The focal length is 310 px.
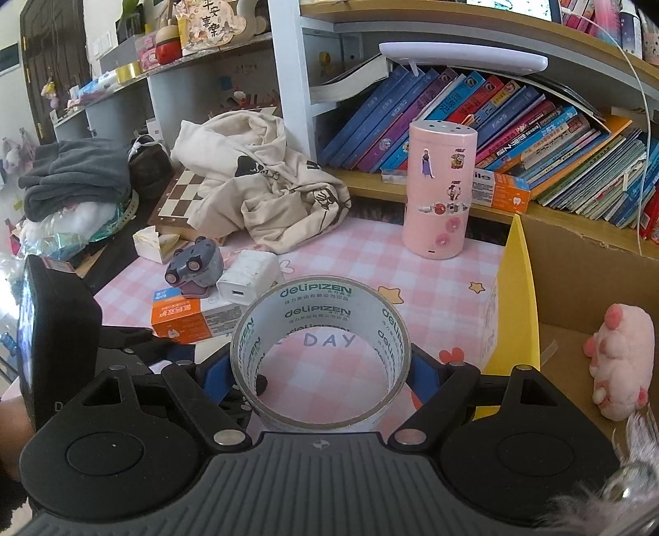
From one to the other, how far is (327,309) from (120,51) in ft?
3.933

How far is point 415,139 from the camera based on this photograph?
12.33 inches

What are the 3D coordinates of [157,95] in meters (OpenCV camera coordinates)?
(-0.391, -0.433, 0.575)

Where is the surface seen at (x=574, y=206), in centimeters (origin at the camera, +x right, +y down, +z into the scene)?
(42.1, -11.3, 36.8)

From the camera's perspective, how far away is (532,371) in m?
0.077

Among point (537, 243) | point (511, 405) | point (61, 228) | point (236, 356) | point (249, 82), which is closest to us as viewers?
point (511, 405)

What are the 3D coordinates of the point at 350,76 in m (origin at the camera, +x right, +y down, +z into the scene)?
(0.047, -0.292, 0.385)

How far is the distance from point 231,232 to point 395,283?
270 mm

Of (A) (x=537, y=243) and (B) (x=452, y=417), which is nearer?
(B) (x=452, y=417)

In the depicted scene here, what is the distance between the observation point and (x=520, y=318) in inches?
6.33

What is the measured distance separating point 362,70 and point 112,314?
0.491 m

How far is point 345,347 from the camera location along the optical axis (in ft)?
0.944

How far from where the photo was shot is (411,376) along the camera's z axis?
0.374ft

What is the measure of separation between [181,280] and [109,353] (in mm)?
113

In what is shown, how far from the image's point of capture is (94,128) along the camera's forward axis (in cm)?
73.2

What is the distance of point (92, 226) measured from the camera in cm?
41.7

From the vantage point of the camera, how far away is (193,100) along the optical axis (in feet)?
2.226

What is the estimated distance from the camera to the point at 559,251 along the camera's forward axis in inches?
8.71

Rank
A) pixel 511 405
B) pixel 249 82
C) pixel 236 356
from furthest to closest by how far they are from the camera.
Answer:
pixel 249 82 > pixel 236 356 > pixel 511 405

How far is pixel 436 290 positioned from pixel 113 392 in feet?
1.086

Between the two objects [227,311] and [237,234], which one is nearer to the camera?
[227,311]

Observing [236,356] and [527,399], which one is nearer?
[527,399]

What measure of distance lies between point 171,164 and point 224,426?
56.8cm
